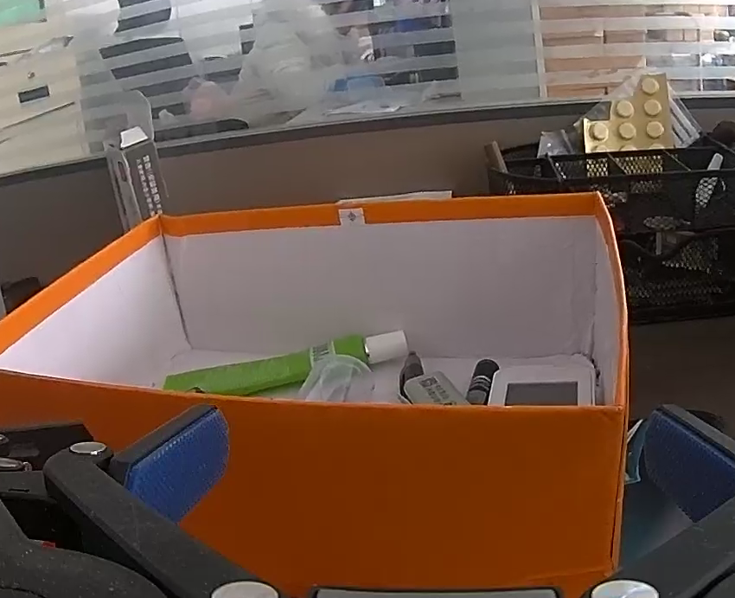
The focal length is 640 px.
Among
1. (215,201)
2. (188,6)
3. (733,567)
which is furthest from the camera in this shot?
(215,201)

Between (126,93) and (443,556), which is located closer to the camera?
(443,556)

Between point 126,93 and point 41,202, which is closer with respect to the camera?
point 126,93

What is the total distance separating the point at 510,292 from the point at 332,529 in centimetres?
19.8

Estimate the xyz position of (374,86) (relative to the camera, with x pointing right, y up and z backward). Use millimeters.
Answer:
(4, 161, -475)

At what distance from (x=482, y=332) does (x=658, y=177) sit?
0.467 ft

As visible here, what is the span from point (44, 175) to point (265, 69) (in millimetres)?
240

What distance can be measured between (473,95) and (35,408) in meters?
0.37

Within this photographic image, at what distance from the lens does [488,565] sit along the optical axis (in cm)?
19.1

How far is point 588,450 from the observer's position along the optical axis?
169 millimetres

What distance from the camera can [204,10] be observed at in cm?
46.7

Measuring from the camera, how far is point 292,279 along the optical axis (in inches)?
15.57

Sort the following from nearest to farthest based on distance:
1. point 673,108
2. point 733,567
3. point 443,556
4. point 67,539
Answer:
point 733,567 < point 67,539 < point 443,556 < point 673,108

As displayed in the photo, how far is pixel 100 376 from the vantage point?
36.6cm

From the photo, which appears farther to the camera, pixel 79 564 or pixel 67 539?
pixel 67 539

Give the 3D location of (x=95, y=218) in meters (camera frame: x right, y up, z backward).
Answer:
(-0.248, 0.069, -0.548)

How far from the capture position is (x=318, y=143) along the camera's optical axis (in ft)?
1.62

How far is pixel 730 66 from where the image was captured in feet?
1.38

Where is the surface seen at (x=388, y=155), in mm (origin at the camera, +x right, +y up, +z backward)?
(16, 110, -488)

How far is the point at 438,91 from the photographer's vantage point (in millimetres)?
469

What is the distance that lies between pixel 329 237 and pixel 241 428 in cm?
19.5

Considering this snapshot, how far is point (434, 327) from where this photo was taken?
1.253ft

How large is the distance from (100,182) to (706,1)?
0.52 m
